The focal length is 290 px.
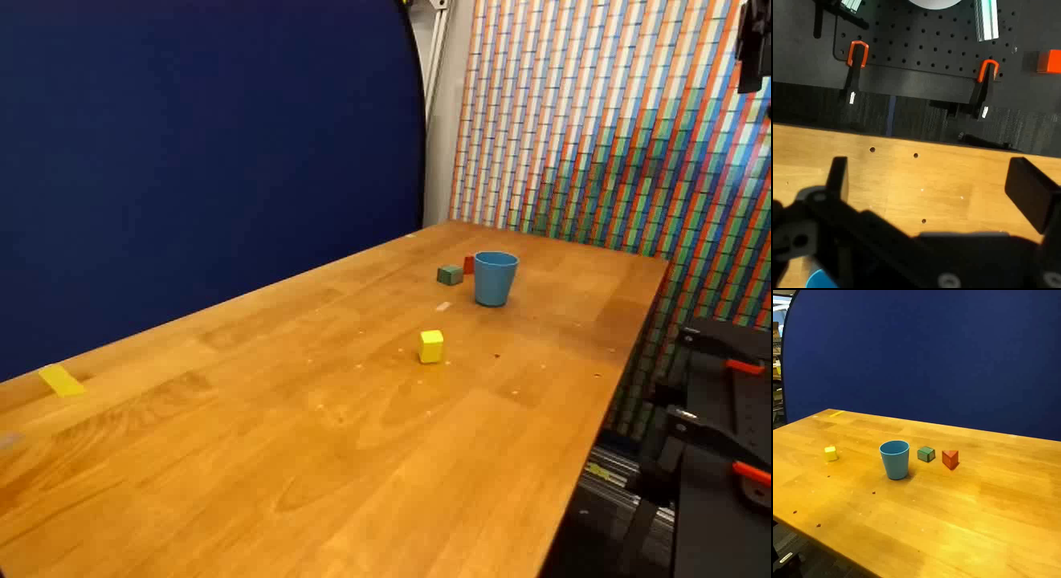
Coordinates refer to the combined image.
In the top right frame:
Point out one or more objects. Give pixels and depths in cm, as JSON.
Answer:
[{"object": "red-orange cube", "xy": [1054, 61], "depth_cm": 56.1}, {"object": "black perforated plate", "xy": [913, 47], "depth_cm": 50.2}]

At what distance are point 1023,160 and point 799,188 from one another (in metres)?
0.430

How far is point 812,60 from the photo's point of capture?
0.464 metres

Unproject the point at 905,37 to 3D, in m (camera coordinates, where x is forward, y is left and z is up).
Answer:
(0.494, 0.020, 0.178)

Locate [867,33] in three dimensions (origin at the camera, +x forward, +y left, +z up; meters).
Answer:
(0.475, 0.081, 0.180)

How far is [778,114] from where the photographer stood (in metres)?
1.078

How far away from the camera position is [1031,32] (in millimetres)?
557

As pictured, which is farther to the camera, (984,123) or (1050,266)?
(984,123)

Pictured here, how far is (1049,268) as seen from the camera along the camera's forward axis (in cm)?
7.8

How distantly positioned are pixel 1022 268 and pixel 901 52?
45.5 centimetres

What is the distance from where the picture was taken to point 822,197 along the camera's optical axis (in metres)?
0.109

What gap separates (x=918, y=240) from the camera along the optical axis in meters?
0.093

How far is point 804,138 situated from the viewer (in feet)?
1.593

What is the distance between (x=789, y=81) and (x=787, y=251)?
41.4cm

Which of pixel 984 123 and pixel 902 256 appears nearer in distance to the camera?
pixel 902 256

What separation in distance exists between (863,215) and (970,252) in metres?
0.035

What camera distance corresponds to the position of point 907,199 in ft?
1.826

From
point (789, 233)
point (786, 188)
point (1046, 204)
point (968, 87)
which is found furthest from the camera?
point (968, 87)
